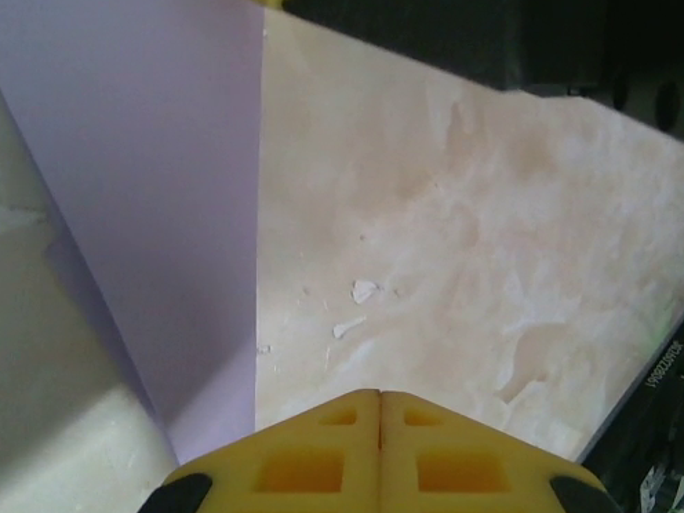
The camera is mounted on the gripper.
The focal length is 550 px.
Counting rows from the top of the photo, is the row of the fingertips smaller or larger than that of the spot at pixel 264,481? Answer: The row number is smaller for the fingertips.
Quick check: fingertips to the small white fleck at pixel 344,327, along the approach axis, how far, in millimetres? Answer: Around 46 mm to go.
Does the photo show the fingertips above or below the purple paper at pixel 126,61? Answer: The fingertips appear below the purple paper at pixel 126,61 in the photo.
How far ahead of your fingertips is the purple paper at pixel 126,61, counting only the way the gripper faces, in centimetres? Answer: 3.0 cm.
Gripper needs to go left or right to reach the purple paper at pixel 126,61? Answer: The purple paper at pixel 126,61? left.
